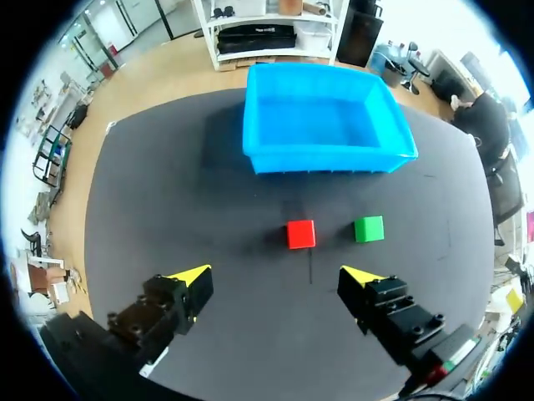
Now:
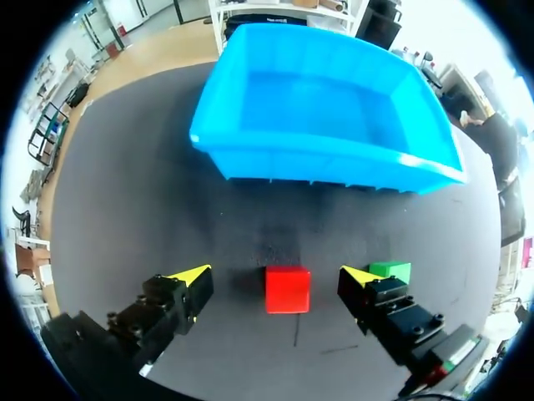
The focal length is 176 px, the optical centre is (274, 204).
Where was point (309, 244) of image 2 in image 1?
[312, 209]
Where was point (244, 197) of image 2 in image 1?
[269, 184]
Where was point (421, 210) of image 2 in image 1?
[392, 184]
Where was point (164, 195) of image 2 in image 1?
[213, 188]
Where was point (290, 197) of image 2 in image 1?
[297, 181]
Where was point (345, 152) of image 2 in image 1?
[322, 151]
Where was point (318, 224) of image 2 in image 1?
[316, 196]
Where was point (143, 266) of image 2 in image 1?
[197, 239]
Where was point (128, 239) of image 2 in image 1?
[184, 222]
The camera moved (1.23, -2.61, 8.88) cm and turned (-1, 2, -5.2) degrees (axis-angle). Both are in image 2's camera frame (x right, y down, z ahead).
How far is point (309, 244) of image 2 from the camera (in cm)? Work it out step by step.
Same point in image 1: (312, 209)
Lens distortion: small
With the camera's turn undone = (312, 209) rotated by (1, -2, 5.2) degrees = (305, 209)
Disparity in y = 209 - 244 = -35 px
Pixels from centre = 209 - 204 = 5 px
Depth = (focal length * move down - pixels from centre * move ahead) / disparity = (176 * (-2.61) - 5 * 8.88) / (-35) = (-459.36 - 44.4) / (-35) = -503.76 / (-35) = 14.4 cm
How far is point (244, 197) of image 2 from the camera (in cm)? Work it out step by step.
Same point in image 1: (269, 184)
Lens distortion: small
With the camera's turn undone = (269, 184) rotated by (1, -2, 5.2) degrees = (265, 180)
Disparity in x = 265 - 244 = 21 px
Pixels from centre = 265 - 274 = -9 px
Depth = (focal length * move right - pixels from centre * move ahead) / disparity = (176 * 1.23 - (-9) * 8.88) / 21 = (216.48 - (-79.92)) / 21 = 296.4 / 21 = 14.1 cm
